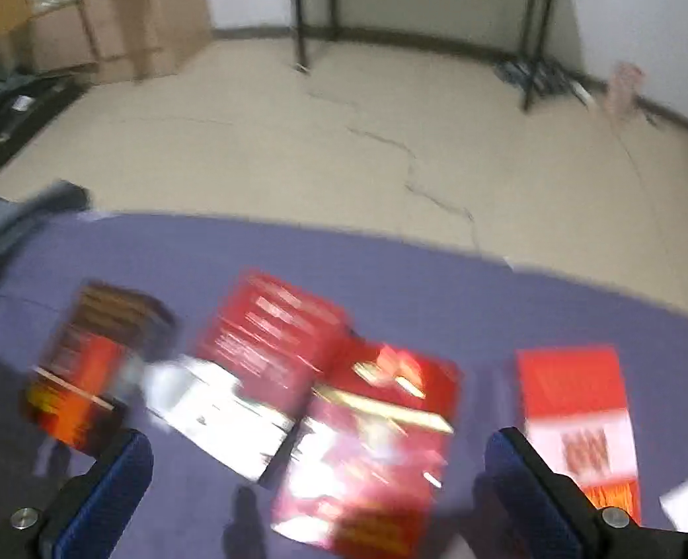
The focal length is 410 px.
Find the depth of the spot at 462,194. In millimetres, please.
I'd estimate 1220 mm.
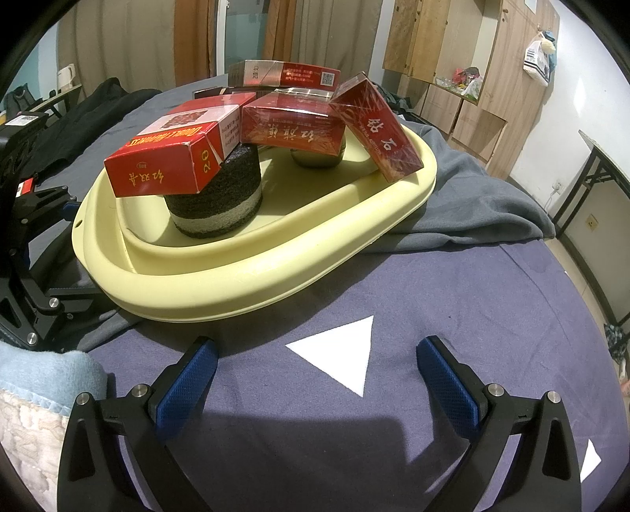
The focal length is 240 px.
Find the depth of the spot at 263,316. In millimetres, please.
I'd estimate 131 mm.
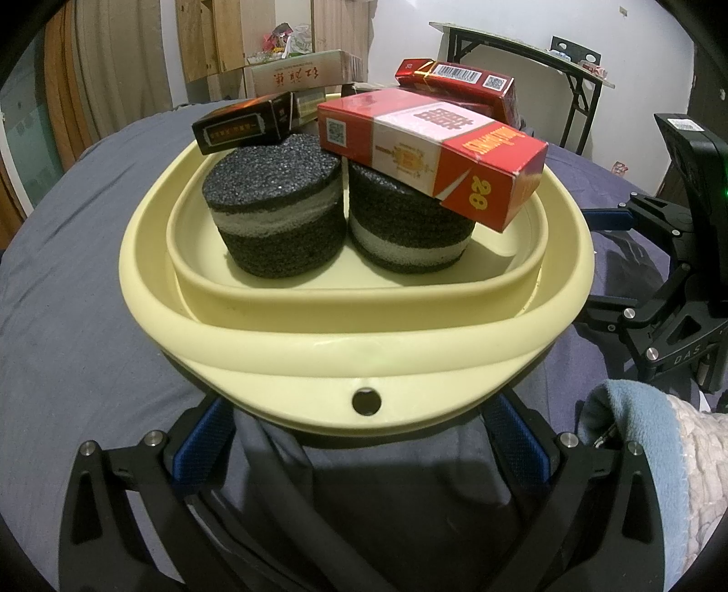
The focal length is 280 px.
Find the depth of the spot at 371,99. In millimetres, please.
I'd estimate 105 mm.
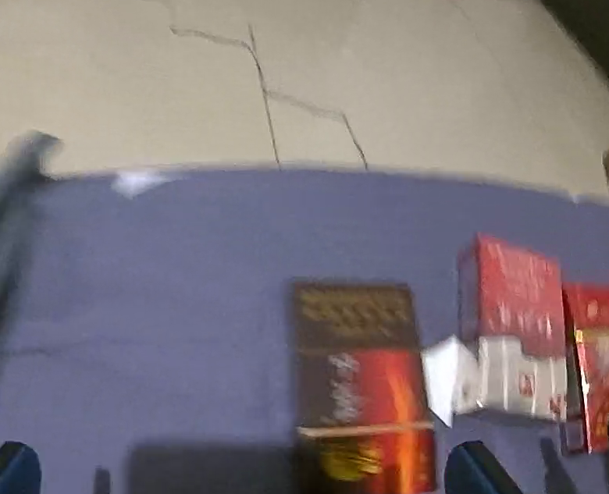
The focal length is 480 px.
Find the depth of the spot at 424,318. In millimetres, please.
I'd estimate 231 mm.
